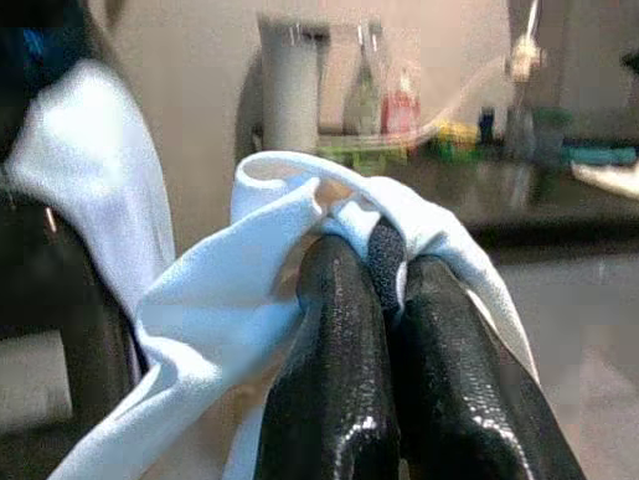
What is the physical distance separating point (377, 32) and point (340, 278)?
3.324ft

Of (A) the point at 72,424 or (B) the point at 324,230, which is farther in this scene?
(A) the point at 72,424

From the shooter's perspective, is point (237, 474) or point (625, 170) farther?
point (625, 170)

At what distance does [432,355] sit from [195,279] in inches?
2.14

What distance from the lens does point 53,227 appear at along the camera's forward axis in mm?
290

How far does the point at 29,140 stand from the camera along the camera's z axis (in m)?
0.29

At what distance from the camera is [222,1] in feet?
2.98

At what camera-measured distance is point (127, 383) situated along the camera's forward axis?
335 mm

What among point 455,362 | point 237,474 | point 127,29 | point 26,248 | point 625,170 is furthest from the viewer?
point 625,170

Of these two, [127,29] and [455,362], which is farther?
[127,29]

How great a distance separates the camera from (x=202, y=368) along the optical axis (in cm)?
9.8

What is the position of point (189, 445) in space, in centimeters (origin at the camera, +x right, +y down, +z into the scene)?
(-2.6, 4.1, 9.9)

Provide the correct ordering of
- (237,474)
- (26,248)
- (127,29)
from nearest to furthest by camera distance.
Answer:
(237,474) → (26,248) → (127,29)

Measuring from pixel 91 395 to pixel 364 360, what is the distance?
0.32 meters

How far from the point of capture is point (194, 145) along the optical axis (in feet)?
3.20

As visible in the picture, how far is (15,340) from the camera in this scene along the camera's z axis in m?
0.29

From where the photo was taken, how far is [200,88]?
0.95 meters

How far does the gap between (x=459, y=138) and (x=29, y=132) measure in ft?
3.03

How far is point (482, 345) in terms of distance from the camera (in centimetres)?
6.3

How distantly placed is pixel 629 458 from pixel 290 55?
991 millimetres

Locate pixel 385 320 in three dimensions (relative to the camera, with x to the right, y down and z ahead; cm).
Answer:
(1.0, 1.2, 7.5)

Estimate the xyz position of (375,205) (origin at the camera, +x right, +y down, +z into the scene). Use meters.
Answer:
(0.010, -0.007, 0.094)

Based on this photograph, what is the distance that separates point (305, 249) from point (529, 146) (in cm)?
121.5
